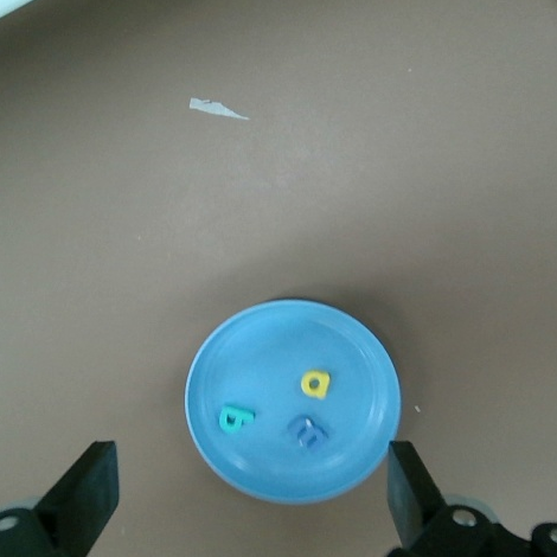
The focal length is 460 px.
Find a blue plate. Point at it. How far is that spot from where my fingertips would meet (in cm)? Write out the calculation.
Where the fingertips would meet: pixel (254, 451), depth ≈ 16.4 cm
Blue plate: pixel (286, 443), depth ≈ 44.6 cm
Ahead = object depth - fingertip depth = 44.6 - 16.4 = 28.2 cm
Right of the fingertips ≈ 1.3 cm
Down from the fingertips ≈ 9.9 cm
Distance = √(ahead² + right² + down²) = √(28.2² + 1.3² + 9.9²) = 29.9 cm
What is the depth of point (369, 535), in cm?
46.5
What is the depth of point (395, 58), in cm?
40.1
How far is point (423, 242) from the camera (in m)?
0.423
